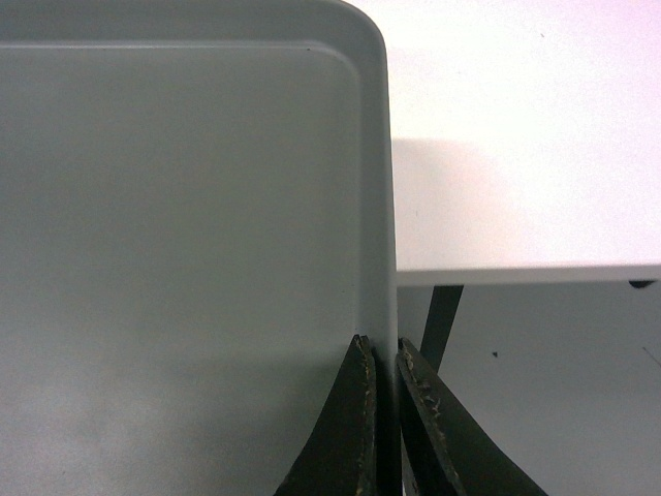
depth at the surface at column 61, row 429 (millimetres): 99
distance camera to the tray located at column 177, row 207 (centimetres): 12.9
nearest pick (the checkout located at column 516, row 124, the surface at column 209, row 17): surface at column 209, row 17
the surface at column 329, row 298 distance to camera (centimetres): 11.7
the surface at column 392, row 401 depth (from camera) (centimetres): 8.6
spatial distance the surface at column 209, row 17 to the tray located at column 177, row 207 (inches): 3.5
